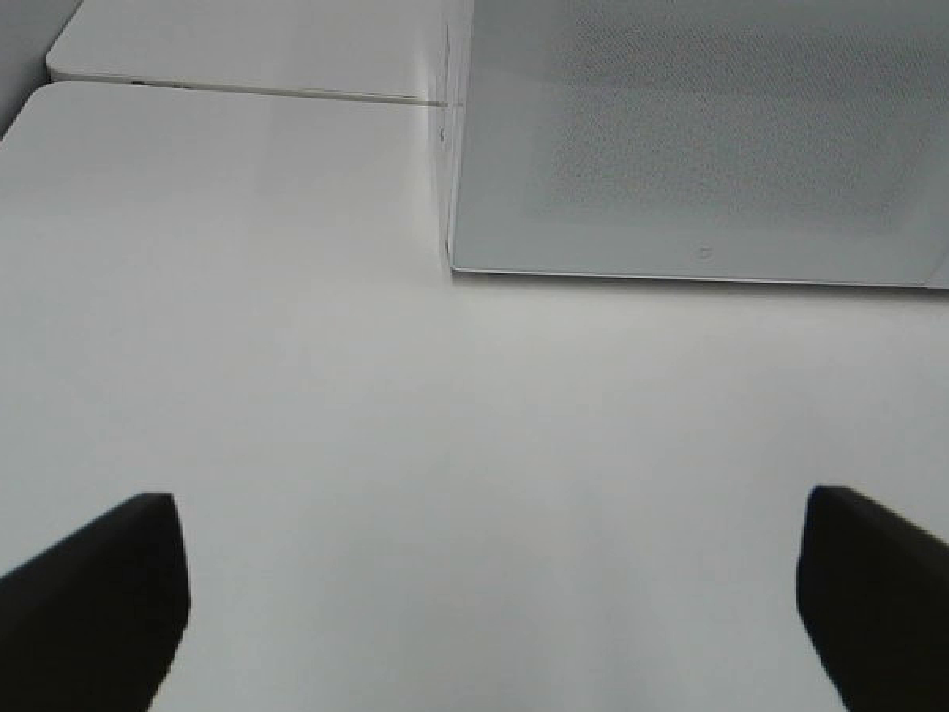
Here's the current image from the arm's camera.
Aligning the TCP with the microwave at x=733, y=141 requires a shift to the right.
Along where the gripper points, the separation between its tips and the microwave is 358 millimeters.
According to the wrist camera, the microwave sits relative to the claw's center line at 22 millimeters up.
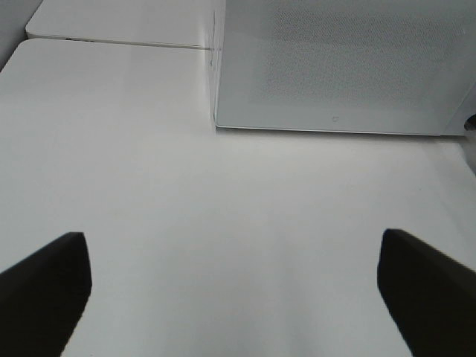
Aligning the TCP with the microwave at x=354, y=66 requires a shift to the right.
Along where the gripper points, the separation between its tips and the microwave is 368 millimeters.
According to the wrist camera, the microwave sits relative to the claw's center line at 21 millimeters up.
